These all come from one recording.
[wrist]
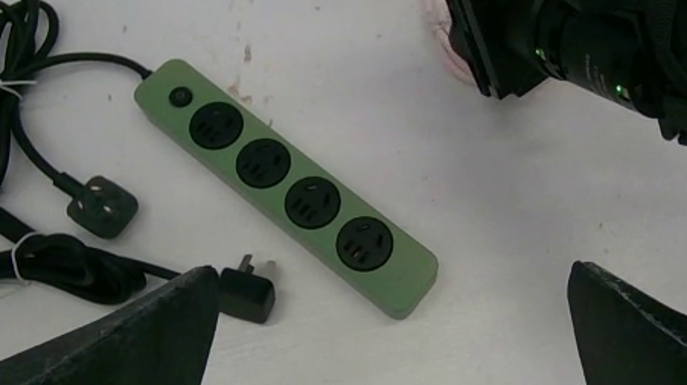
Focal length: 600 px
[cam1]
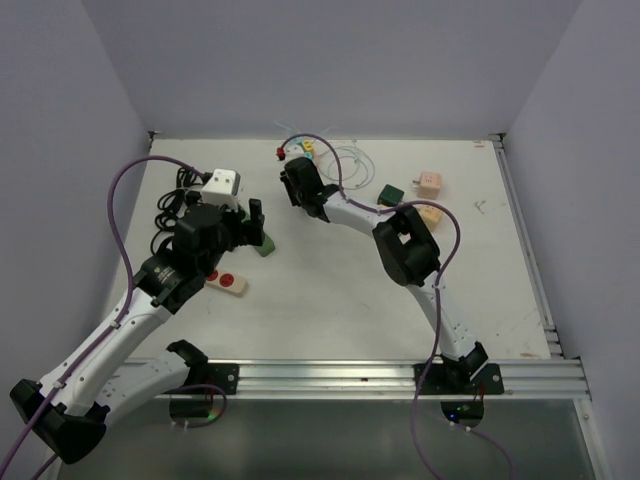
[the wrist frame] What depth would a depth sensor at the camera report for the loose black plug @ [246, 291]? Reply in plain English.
Looks like 36 centimeters.
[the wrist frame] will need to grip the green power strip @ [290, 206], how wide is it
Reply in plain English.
Just about 5 centimeters.
